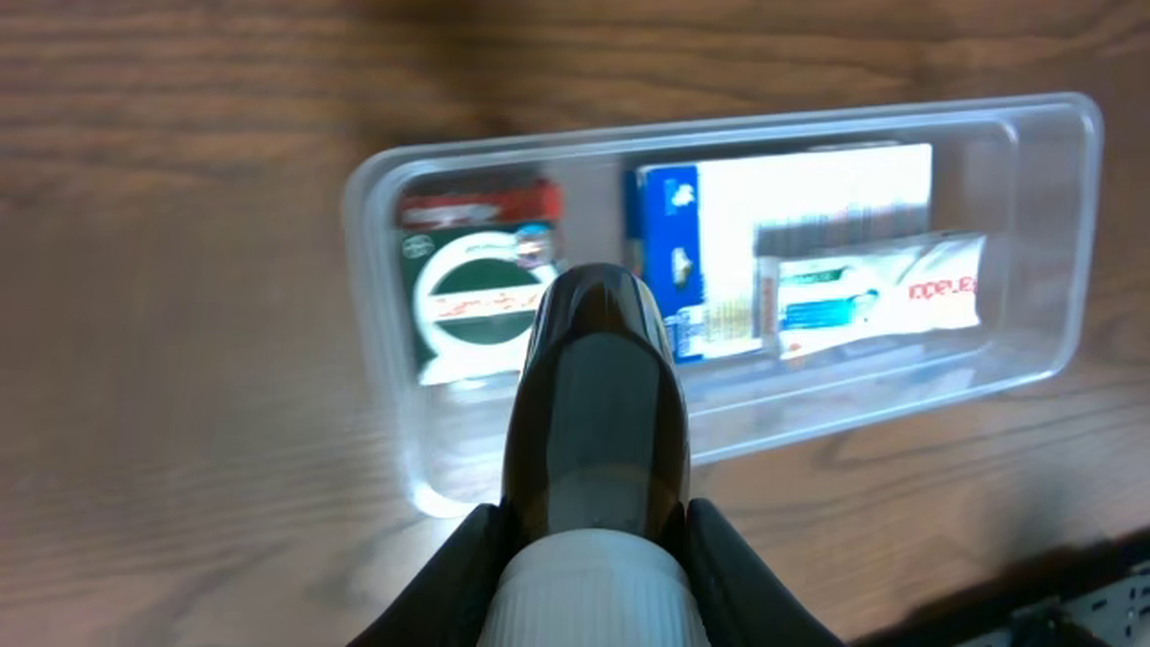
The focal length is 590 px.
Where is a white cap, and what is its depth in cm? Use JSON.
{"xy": [593, 584], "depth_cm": 6.7}
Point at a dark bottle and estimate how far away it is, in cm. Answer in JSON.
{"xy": [597, 457], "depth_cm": 8.5}
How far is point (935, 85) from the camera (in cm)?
34.3
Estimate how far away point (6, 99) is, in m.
0.23
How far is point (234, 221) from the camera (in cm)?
26.4
